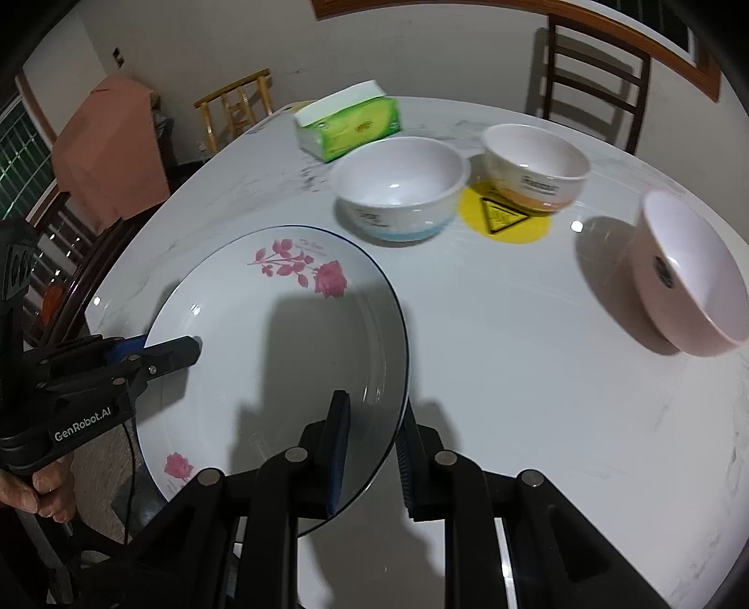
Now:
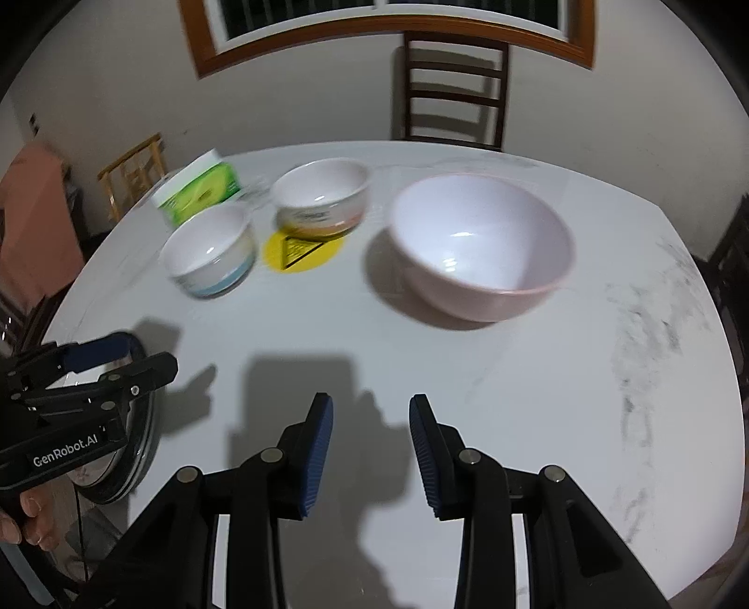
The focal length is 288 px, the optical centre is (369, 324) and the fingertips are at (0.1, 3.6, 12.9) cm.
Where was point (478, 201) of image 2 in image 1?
[681, 227]
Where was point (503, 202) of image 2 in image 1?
[698, 234]
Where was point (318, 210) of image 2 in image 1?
[547, 182]
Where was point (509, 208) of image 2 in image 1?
[702, 242]
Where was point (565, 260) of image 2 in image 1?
[746, 320]
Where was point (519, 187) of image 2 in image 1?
[710, 226]
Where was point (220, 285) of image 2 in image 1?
[420, 233]
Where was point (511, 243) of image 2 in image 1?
[701, 276]
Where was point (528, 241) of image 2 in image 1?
[711, 279]
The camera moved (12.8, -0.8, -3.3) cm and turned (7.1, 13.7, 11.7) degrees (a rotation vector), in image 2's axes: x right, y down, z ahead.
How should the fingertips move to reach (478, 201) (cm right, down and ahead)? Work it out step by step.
Same point in image 1: (681, 227)
Lens distortion: too large to triangulate
Estimated depth ≈ 23.8 cm
Right of the camera ≈ 10.2 cm
Down from the camera ≈ -11.4 cm
From the fingertips = (right, down, depth) − fingertips = (10.2, -11.4, 23.8) − (0.1, 3.6, 12.9) = (10.1, -15.0, 10.9) cm
Would the fingertips close on that exact spot? no
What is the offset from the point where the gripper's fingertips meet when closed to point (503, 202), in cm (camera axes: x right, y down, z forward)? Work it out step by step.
Same point in image 1: (698, 234)
Lens distortion: too large to triangulate
Estimated depth ≈ 22.9 cm
Right of the camera ≈ 12.5 cm
Down from the camera ≈ -11.3 cm
From the fingertips = (right, down, depth) − fingertips = (12.5, -11.3, 22.9) − (0.1, 3.6, 12.9) = (12.4, -14.9, 10.0) cm
Would the fingertips close on that exact spot? no
